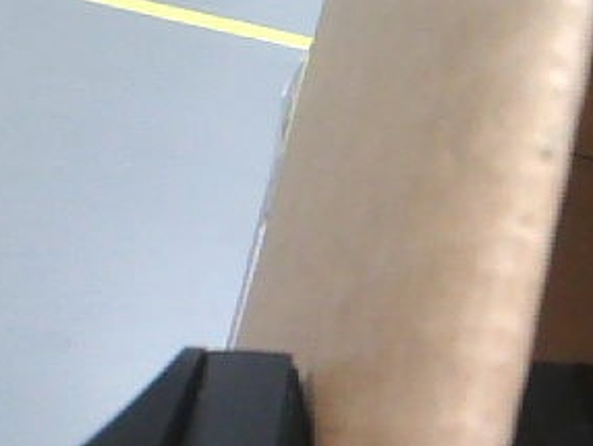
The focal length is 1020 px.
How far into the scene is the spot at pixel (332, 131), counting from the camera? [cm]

17.1 cm.

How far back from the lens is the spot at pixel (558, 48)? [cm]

9.1 cm.

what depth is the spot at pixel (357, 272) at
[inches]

4.6 in.

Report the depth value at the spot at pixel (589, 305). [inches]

14.0 in.

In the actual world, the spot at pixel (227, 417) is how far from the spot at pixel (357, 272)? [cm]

2.4 cm.

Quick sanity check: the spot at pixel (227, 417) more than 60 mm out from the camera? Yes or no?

Yes.

